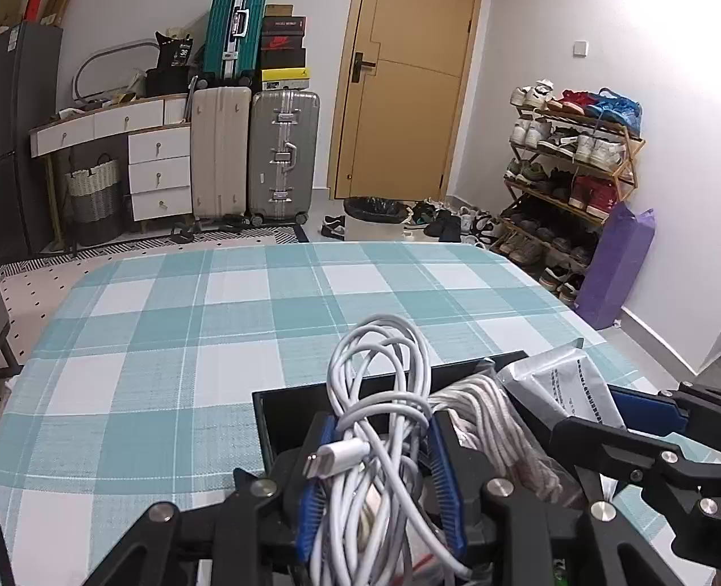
**Question:** Which of the spot at 355,165 and the spot at 546,253 is at the greater distance from the camera? Tell me briefly.
**Answer:** The spot at 355,165, I'd say.

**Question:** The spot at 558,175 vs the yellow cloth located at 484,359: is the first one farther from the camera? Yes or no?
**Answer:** There isn't a yellow cloth in this view.

**Question:** Next, the distance between the spot at 592,182 and the teal-and-white checked cloth located at 169,340. Tell me briefly.
**Answer:** Around 1.56 meters, point to point.

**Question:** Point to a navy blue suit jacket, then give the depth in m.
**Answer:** I don't see the navy blue suit jacket anywhere in the frame.

